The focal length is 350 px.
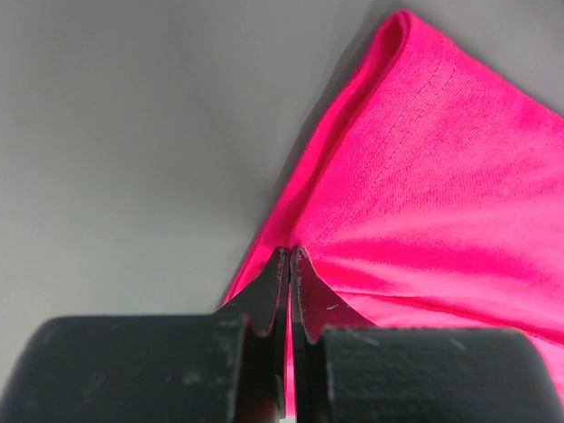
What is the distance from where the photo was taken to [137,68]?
0.111 meters

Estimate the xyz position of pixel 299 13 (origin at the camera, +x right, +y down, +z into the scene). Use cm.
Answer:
(0.5, -6.1, 10.9)

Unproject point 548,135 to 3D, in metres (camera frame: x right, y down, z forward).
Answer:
(0.112, -0.032, 0.144)

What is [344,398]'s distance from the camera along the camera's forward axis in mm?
30

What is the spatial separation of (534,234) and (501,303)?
51mm

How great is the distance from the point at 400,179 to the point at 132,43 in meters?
0.108

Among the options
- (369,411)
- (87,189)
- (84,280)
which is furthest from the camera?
(84,280)

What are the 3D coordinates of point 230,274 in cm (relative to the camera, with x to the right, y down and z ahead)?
(-2.5, 3.0, 16.9)

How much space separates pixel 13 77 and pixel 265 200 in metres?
0.092

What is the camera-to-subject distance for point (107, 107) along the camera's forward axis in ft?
0.381

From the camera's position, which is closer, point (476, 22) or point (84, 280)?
point (476, 22)

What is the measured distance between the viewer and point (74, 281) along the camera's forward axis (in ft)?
0.514

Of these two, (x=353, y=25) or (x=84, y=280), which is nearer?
(x=353, y=25)

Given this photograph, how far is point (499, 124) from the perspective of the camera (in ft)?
0.453

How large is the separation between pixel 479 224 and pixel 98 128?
168 millimetres

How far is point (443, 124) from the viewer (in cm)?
13.4

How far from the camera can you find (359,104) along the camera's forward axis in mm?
126

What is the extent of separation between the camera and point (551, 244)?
0.186 meters

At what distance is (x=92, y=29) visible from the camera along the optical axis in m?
0.103

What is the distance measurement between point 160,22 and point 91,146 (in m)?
0.049

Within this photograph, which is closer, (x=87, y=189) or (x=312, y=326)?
(x=312, y=326)

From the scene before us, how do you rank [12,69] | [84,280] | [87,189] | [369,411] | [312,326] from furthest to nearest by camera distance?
[84,280] > [87,189] > [12,69] > [312,326] > [369,411]

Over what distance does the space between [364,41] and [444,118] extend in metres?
0.044
